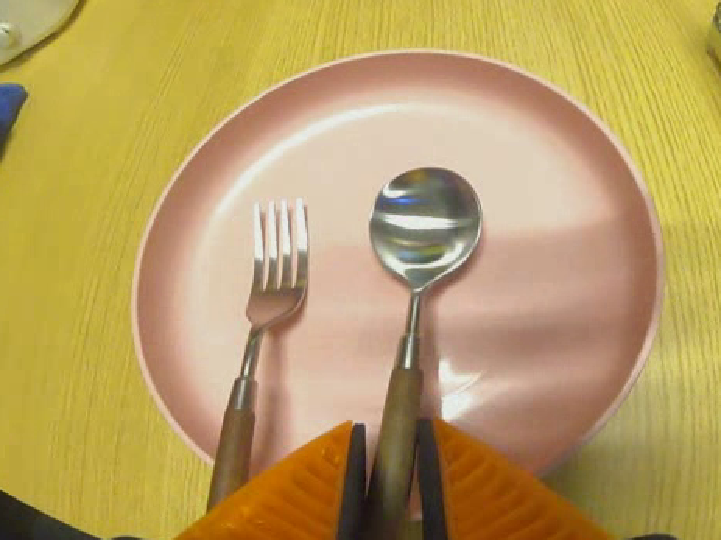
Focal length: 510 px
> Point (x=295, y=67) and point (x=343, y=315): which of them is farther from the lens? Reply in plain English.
The farther one is point (x=295, y=67).
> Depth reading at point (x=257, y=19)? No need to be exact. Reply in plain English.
Looks like 0.31 meters.
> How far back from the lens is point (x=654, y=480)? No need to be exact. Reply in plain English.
It's roughly 0.14 meters from the lens.
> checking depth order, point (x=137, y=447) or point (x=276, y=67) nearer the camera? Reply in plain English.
point (x=137, y=447)
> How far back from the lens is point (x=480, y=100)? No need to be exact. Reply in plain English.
Depth: 0.20 meters.
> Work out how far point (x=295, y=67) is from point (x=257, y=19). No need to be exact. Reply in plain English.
Estimated: 0.08 meters.
